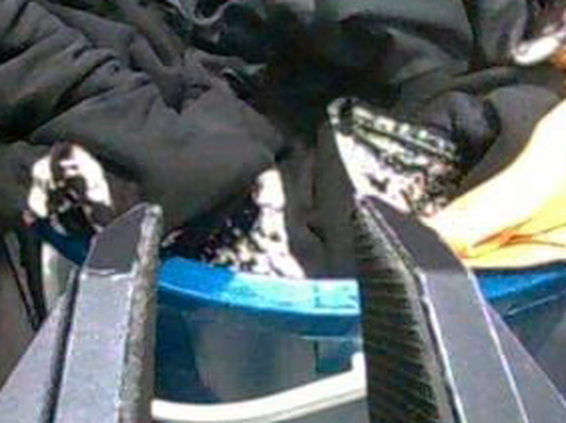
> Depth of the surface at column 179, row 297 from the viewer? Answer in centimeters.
26 centimeters.
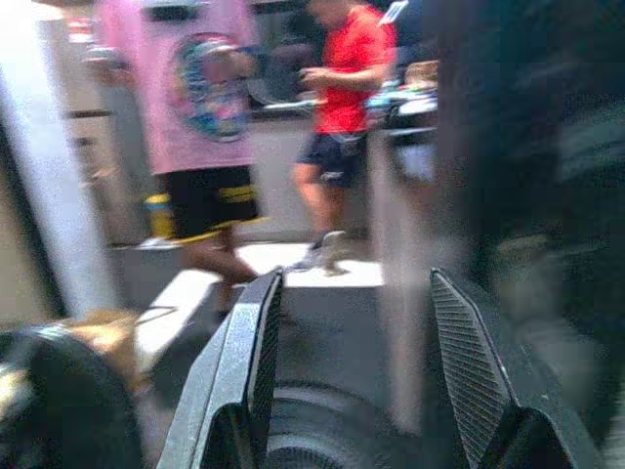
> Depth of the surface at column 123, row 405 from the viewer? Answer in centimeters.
44 centimeters.
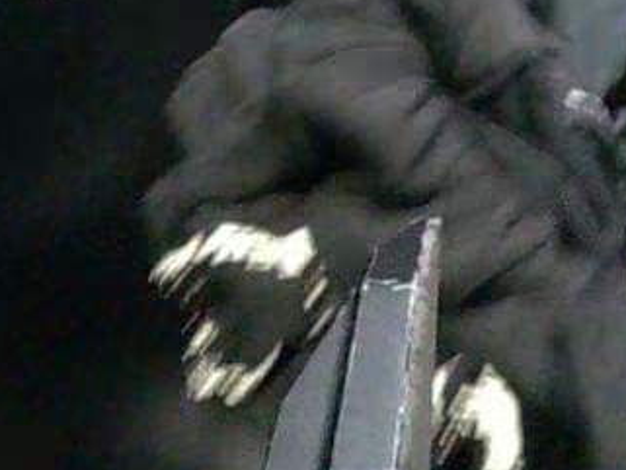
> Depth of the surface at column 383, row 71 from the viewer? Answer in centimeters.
17 centimeters.
